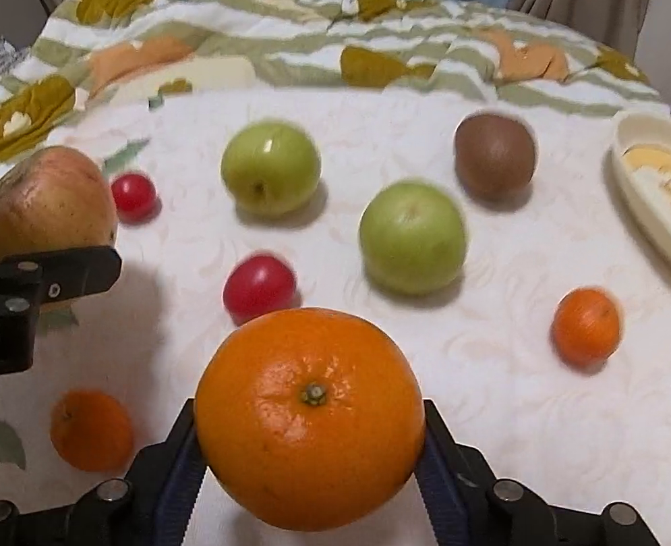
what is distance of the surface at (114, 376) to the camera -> Approx. 0.176 meters
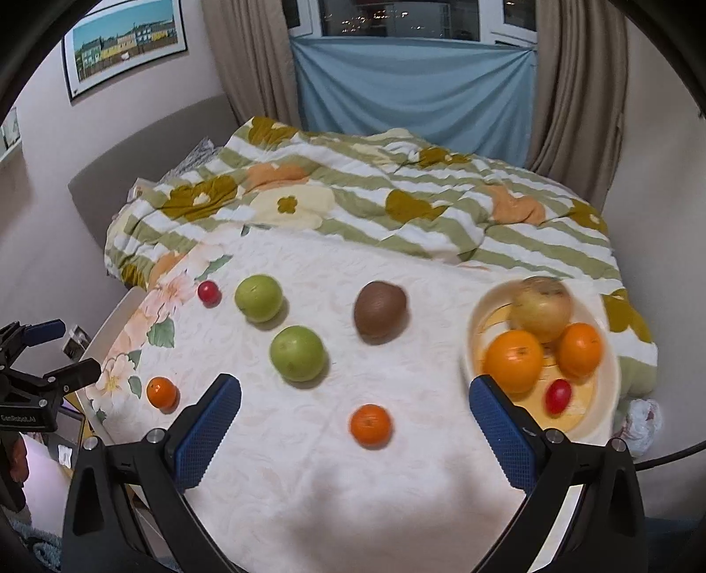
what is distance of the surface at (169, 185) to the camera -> Approx. 0.843 meters
